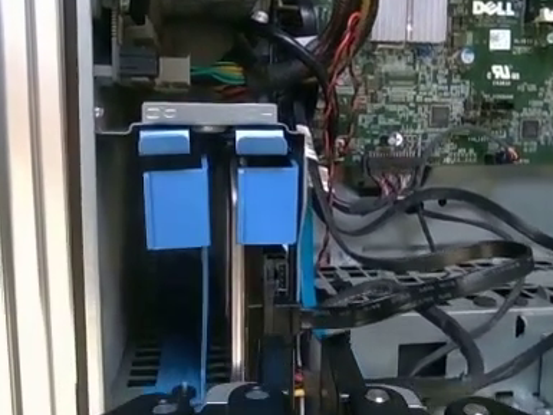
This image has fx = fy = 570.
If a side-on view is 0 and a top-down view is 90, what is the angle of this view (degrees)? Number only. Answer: 78
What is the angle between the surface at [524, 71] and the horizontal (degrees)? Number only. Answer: 3
